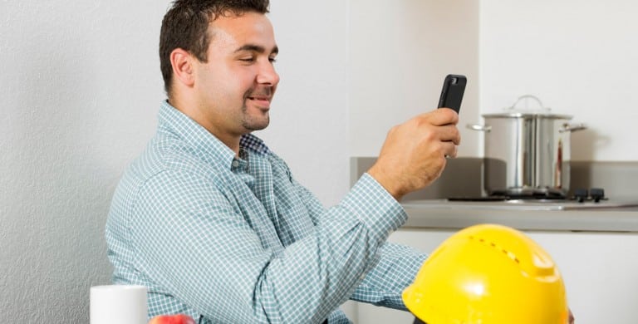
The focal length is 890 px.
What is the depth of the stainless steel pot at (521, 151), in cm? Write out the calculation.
Endpoints: (469, 127), (586, 127)
Real span ≈ 31.1 cm
Span in the image = 586 - 469 = 117 px
Depth = focal length · real span / span in the image = 890 · 31.1 / 117 = 236.6 cm
